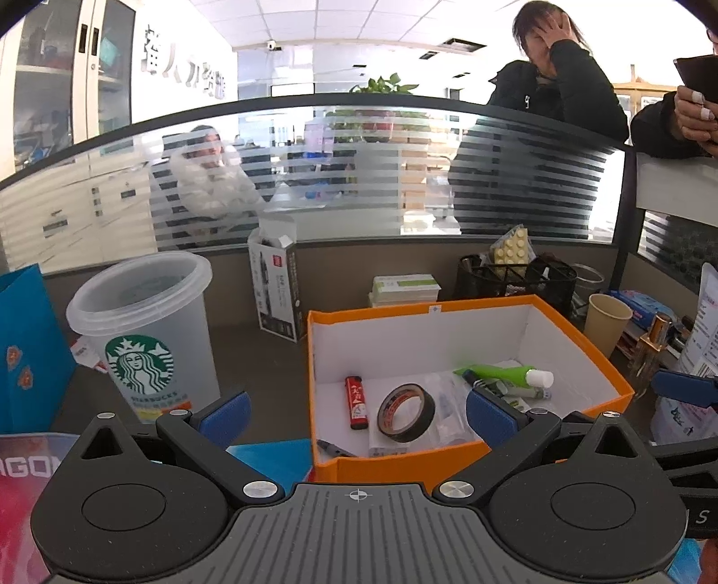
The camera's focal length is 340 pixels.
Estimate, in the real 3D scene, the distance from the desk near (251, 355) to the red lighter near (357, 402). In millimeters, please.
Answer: Around 188 mm.
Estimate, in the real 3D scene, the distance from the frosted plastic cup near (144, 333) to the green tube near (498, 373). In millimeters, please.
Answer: Around 354 mm.
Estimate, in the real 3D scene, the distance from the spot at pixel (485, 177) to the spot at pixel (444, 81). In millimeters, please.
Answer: Around 4806 mm.
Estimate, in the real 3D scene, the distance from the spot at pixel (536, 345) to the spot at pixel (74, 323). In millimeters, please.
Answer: Around 520 mm.
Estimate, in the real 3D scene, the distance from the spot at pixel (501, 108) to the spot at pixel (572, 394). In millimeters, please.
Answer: Around 422 mm.
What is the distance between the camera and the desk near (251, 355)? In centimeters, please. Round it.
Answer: Around 46 cm.
